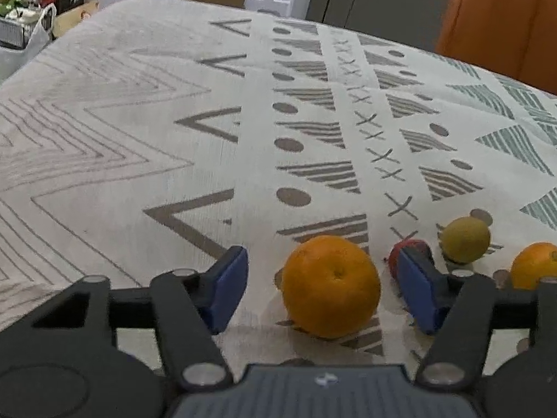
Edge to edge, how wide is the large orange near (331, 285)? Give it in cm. 4.0 centimetres
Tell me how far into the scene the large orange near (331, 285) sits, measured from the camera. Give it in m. 0.152 metres
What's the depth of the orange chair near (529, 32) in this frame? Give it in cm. 72.1 centimetres
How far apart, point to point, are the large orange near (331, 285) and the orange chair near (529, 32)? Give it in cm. 76.2 centimetres
